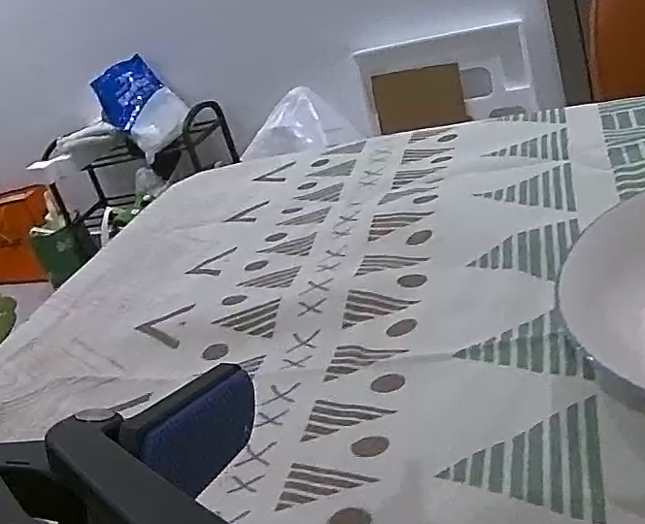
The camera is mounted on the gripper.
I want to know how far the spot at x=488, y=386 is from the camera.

Roughly 349 mm.

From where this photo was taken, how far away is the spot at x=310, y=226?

Roughly 570 mm.

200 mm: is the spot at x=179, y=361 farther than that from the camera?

Yes.

